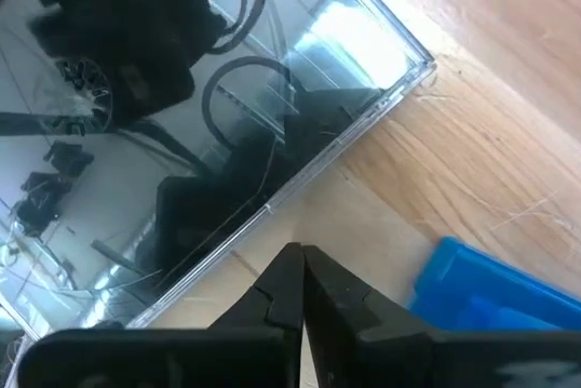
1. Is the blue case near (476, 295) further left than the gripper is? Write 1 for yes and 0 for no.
0
